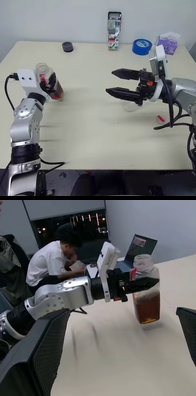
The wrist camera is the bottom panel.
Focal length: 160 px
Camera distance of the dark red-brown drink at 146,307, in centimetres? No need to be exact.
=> 35 centimetres.
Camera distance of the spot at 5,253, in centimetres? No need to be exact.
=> 105 centimetres.
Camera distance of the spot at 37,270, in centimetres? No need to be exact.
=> 114 centimetres.
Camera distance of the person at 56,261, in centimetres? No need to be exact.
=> 110 centimetres.
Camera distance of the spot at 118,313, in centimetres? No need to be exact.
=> 44 centimetres.
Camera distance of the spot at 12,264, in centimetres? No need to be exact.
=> 108 centimetres.
